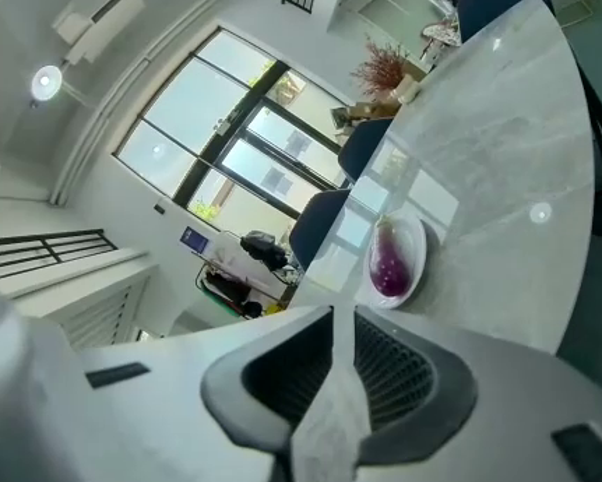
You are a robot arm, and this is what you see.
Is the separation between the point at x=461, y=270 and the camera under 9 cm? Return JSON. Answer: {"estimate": false}
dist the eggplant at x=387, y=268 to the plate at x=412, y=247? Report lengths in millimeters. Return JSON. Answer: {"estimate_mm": 58}
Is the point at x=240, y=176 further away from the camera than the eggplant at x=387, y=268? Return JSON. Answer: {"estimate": true}
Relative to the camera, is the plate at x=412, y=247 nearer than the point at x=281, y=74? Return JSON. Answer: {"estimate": true}
